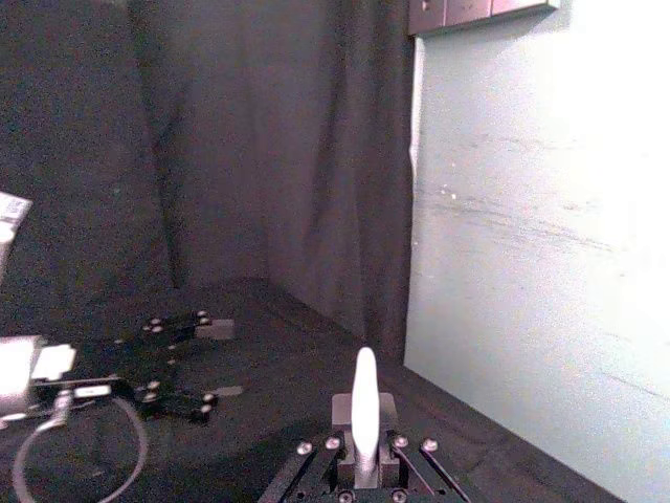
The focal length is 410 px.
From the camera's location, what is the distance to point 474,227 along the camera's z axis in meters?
0.774

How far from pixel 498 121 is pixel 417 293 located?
39.6cm

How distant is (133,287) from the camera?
755 mm

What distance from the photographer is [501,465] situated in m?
0.384

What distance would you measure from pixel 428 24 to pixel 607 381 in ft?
2.184

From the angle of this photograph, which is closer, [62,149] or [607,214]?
[607,214]

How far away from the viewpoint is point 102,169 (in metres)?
0.668

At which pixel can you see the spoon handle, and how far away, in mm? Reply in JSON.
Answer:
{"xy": [362, 398], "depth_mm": 143}

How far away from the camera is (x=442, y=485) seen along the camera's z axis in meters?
0.114

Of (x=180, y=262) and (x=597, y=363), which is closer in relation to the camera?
(x=597, y=363)

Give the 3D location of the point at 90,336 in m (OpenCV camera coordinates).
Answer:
(-0.375, 0.130, 0.630)

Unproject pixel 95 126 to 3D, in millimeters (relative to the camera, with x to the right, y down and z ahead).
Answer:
(-377, -199, 646)

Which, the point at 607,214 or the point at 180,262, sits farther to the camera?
the point at 180,262

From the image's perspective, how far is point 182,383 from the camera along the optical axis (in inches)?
20.16

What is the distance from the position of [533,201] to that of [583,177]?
0.278ft

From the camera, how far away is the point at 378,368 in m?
0.539

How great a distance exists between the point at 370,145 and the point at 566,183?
36.5 centimetres

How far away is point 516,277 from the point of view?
2.367 feet
